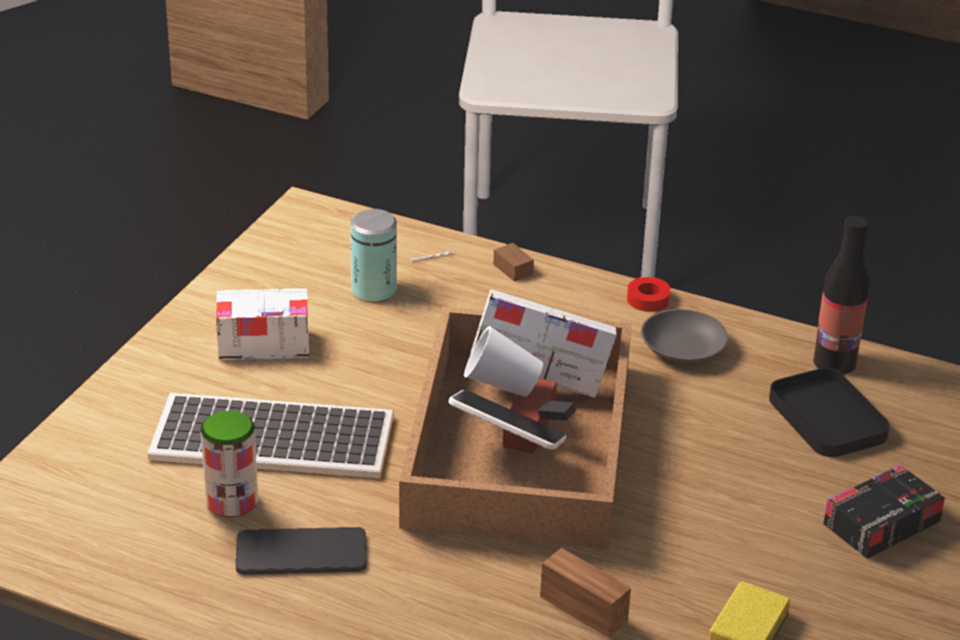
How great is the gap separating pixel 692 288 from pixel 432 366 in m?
1.752

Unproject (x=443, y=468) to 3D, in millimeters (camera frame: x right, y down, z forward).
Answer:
(-47, 191, 2556)

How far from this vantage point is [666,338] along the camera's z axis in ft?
9.199

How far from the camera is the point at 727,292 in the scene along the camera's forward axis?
4274mm

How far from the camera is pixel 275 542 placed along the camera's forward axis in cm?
242.3

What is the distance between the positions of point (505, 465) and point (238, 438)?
36.4 centimetres

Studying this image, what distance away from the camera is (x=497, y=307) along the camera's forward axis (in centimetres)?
263.1

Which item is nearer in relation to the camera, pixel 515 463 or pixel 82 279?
pixel 515 463

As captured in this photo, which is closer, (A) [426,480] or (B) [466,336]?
(A) [426,480]

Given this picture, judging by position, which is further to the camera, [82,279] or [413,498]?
[82,279]

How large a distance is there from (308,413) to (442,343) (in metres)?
0.202

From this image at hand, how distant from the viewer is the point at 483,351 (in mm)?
2560

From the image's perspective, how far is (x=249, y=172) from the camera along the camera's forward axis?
15.215ft

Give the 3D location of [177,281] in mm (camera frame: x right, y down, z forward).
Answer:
(-647, -82, 4258)

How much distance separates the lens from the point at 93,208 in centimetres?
449.1

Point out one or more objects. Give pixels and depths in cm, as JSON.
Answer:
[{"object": "phone", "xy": [301, 550], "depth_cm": 241.3}]

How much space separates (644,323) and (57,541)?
873mm

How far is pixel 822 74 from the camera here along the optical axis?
5.109m
